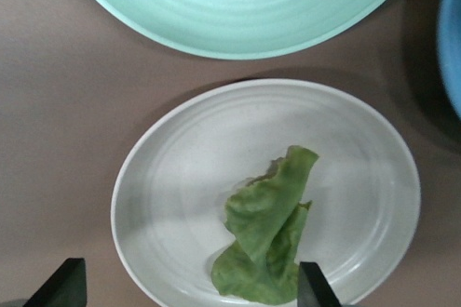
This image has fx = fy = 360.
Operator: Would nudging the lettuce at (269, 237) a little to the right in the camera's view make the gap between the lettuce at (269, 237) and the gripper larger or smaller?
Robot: Larger
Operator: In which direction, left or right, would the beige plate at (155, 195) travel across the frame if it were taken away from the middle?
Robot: Left
